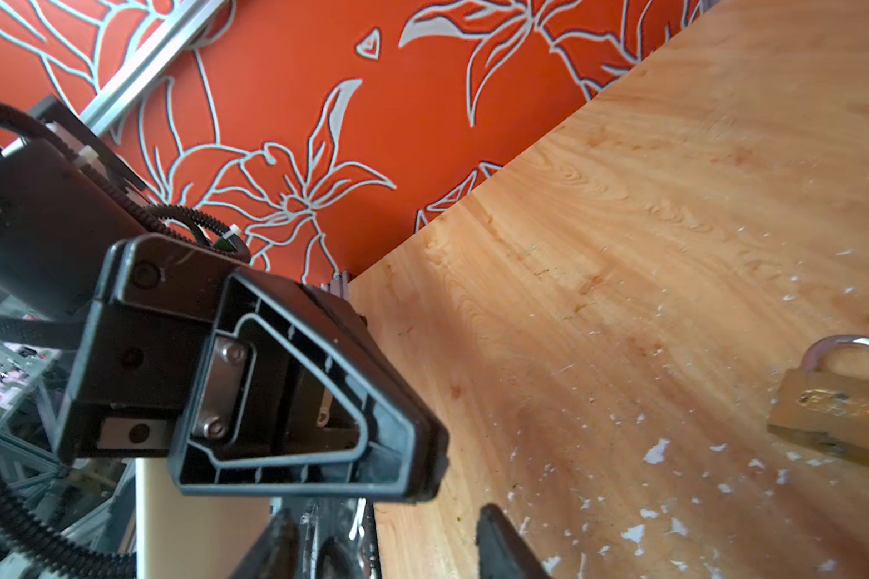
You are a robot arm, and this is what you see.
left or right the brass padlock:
Right
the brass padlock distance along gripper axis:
96 millimeters
